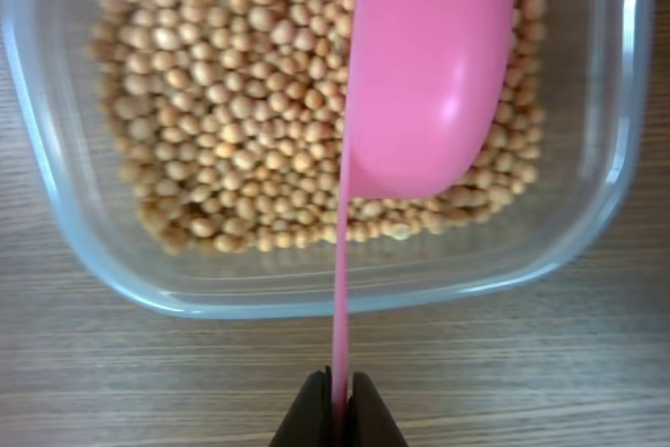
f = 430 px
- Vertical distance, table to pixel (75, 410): 0.0 centimeters.
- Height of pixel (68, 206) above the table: 7.4 centimeters.
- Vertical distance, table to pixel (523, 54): 4.7 centimeters.
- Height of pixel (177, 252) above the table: 5.8 centimeters.
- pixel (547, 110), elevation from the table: 4.9 centimeters.
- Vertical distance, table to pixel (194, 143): 4.5 centimeters.
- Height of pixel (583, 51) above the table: 6.1 centimeters.
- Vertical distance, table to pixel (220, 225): 4.6 centimeters.
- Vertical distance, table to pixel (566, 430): 0.0 centimeters.
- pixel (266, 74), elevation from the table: 4.0 centimeters.
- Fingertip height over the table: 10.7 centimeters.
